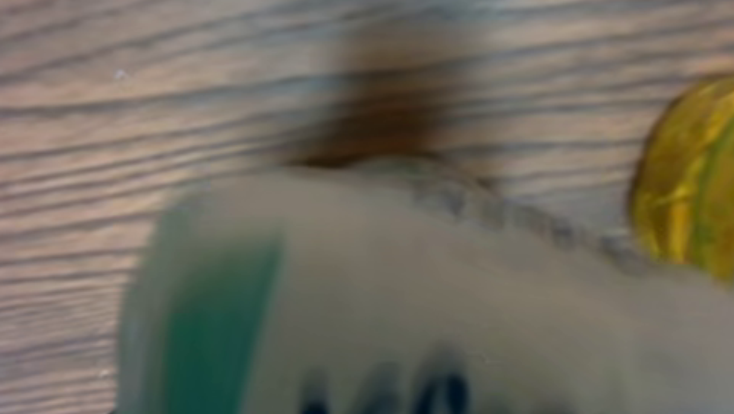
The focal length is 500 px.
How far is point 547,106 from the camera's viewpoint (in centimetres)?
12.7

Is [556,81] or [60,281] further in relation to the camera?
[60,281]

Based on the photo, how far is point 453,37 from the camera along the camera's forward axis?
122 mm

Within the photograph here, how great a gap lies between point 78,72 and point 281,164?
5.5 cm

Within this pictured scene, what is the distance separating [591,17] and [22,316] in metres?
0.179

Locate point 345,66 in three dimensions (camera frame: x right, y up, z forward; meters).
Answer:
(-0.005, 0.036, 0.126)

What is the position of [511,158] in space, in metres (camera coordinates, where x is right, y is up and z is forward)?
(0.039, 0.013, 0.132)

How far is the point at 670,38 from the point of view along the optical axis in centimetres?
12.0

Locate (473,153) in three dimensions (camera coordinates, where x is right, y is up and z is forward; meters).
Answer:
(0.029, 0.014, 0.132)

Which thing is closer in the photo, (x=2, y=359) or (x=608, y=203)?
(x=608, y=203)

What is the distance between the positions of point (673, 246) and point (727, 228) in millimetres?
20

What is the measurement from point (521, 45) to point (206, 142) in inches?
3.36

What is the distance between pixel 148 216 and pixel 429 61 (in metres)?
0.087

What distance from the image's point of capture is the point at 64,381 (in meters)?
0.161

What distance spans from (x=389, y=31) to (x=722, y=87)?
0.276 ft

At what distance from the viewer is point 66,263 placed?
147mm

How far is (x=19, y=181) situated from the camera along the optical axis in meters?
0.139

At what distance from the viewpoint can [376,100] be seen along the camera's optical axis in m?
0.128

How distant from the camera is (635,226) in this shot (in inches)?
5.23

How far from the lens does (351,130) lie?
0.431ft
